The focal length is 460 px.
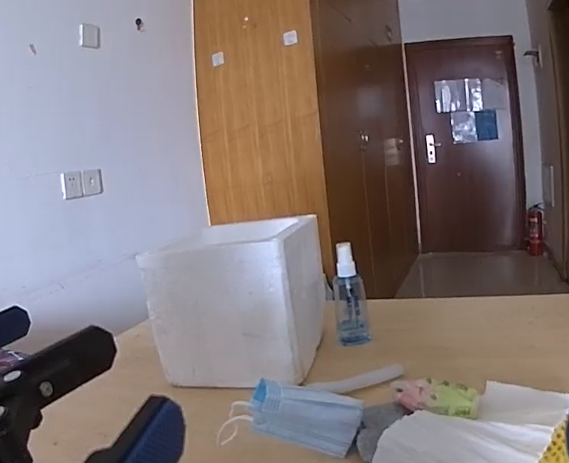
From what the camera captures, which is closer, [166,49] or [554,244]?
[166,49]

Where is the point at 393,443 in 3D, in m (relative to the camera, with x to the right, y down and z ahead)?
(0.075, 0.154, 0.301)

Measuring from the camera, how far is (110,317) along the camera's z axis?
1.536 m

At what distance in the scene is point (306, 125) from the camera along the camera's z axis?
6.248 ft

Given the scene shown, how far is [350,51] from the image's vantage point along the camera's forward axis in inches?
93.15

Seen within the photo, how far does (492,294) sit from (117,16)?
2736 mm

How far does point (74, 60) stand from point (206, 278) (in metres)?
1.309

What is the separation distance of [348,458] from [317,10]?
6.414 ft

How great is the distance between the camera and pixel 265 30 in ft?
6.237

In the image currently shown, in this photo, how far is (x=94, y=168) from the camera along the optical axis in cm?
151.0

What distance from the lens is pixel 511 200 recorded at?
12.661 ft

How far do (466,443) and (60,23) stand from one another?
1636 millimetres

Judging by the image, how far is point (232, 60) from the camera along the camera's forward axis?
1985 mm

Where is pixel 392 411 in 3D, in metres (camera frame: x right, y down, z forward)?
(0.090, 0.156, 0.367)

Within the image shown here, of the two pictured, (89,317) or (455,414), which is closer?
(455,414)

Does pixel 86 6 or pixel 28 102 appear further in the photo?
pixel 86 6

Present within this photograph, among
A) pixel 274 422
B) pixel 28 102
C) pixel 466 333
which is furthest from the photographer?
pixel 28 102

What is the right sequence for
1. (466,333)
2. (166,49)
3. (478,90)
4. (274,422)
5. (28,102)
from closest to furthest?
1. (274,422)
2. (466,333)
3. (28,102)
4. (166,49)
5. (478,90)

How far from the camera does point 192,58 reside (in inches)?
80.56

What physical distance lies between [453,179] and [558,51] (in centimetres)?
173.7

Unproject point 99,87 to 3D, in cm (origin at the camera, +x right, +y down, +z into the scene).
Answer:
(-69.0, -52.4, 152.4)

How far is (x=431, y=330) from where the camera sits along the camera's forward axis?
1.872 feet

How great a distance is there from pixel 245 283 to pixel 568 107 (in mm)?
2939
